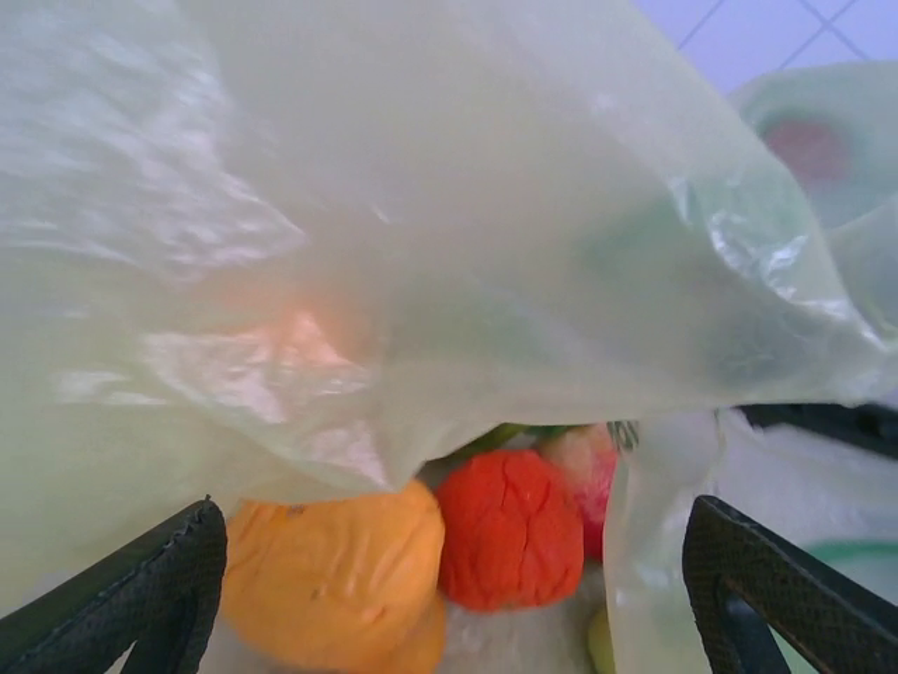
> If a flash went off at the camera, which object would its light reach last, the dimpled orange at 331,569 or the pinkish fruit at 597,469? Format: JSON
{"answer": "the pinkish fruit"}
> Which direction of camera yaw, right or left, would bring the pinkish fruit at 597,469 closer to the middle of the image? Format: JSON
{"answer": "right"}
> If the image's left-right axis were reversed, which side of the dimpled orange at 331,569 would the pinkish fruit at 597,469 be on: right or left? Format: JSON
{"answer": "left"}
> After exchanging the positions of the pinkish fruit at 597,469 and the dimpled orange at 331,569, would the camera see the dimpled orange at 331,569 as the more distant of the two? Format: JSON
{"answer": "yes"}
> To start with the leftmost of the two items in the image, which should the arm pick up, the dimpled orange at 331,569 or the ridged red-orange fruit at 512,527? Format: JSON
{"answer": "the dimpled orange"}
